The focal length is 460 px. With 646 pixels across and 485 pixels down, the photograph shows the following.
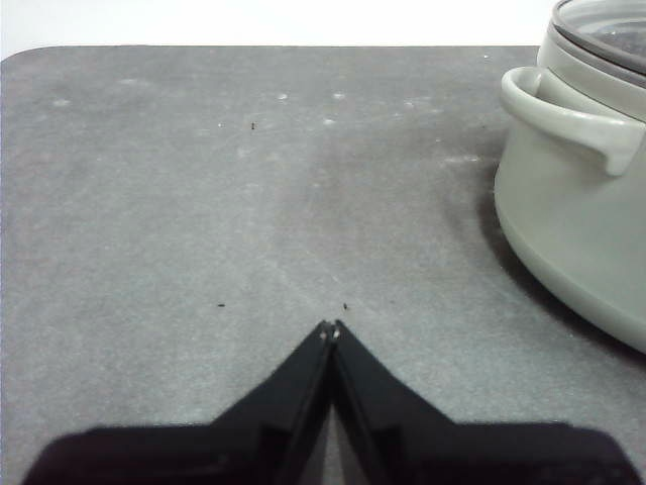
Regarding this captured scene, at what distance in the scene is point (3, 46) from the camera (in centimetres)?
65.7

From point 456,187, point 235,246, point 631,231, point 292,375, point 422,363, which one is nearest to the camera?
point 292,375

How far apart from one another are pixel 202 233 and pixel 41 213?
121 millimetres

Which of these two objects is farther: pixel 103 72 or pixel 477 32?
pixel 477 32

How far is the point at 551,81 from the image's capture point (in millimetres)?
225

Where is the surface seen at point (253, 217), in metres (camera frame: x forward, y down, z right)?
(0.334, -0.018, -0.056)

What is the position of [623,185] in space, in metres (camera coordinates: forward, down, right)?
(0.194, -0.024, 0.123)

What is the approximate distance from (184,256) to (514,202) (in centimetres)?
20.7

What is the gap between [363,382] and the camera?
93mm

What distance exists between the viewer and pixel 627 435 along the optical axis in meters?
0.207

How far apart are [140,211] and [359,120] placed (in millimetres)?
241

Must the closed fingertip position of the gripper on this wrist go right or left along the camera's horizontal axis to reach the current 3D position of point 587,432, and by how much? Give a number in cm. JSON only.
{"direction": "right", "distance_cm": 3.1}

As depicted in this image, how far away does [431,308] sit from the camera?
10.48 inches

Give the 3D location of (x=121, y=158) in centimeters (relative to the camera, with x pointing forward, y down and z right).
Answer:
(39.8, -7.3, -18.1)

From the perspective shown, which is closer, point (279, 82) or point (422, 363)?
point (422, 363)

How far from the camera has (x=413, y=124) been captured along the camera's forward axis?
1.531 feet

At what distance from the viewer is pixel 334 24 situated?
673mm

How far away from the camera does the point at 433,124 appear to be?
46.7cm

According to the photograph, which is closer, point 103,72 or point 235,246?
point 235,246

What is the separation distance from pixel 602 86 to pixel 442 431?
0.196 m

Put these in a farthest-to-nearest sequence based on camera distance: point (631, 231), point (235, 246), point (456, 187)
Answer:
point (456, 187), point (235, 246), point (631, 231)

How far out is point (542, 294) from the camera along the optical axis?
277 millimetres

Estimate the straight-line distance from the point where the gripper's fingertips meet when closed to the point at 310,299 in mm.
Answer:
137

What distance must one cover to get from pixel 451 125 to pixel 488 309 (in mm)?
256

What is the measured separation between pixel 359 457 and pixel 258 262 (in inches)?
8.51

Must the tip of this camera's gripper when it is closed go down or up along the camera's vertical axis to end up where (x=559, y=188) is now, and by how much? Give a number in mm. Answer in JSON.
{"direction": "up", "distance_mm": 54}

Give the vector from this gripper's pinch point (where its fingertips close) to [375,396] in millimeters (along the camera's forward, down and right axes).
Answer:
(-46, 2, 9)
